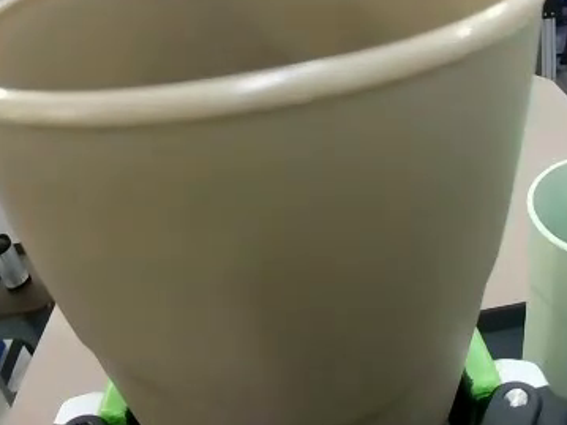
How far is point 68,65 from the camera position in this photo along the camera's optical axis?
9.1cm

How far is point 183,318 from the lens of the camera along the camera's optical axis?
0.061 metres

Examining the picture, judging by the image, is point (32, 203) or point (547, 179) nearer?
point (32, 203)

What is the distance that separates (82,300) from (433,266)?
4.1 centimetres

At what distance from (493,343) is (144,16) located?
14.64 inches

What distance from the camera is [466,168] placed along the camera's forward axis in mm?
57

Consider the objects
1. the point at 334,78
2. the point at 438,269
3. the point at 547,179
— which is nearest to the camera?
the point at 334,78

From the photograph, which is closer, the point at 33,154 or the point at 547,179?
the point at 33,154

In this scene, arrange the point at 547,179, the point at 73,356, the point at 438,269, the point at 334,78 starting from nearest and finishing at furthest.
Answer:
the point at 334,78 < the point at 438,269 < the point at 547,179 < the point at 73,356

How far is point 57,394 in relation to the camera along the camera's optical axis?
0.435 metres

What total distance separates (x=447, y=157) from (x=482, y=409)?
7.2 cm

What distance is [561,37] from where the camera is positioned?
6.800 feet

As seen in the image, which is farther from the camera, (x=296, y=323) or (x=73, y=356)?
(x=73, y=356)

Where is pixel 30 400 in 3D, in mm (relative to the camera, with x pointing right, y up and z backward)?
(-209, -162, -433)

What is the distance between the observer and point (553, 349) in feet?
0.964

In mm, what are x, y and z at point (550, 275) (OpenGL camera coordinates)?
(133, -33, -264)

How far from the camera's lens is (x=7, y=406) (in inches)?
59.88

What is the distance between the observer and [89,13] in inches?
3.67

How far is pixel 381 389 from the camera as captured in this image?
76 mm

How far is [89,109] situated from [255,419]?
0.050m

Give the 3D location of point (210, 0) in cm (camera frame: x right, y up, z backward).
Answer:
(-1.4, 4.1, -10.6)

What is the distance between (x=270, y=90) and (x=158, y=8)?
70 mm

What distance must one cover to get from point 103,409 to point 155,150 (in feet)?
0.256
